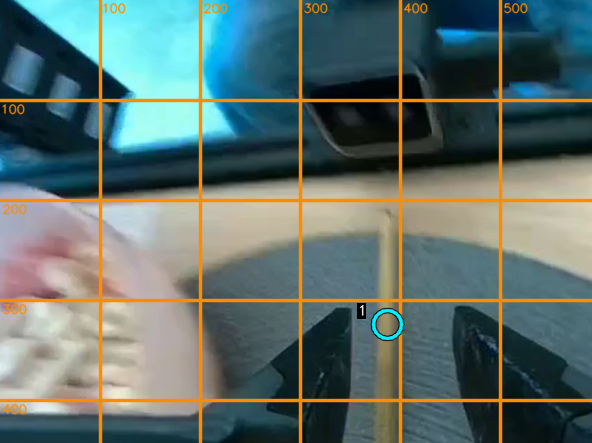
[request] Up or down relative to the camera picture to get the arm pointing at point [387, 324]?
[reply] down
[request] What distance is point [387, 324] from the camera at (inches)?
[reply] roughly 6.6 inches
